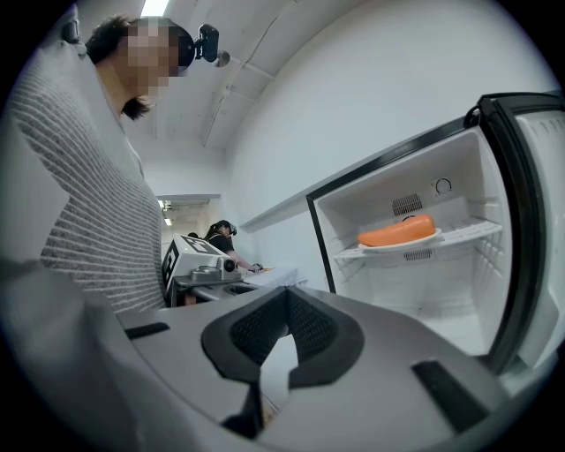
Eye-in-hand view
Find the depth of point [235, 189]. In metres, please. Format: JSON
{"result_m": 2.00}
How far does the plate seen at [399, 245] lie from the point of view of this shot (metres)? Format: JSON
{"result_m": 0.21}
Depth estimate for point [276, 247], please. In metres, please. Format: JSON
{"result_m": 1.65}
Quick sanity check: point [190, 211] more than 5.3 m out from the camera? Format: JSON
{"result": false}
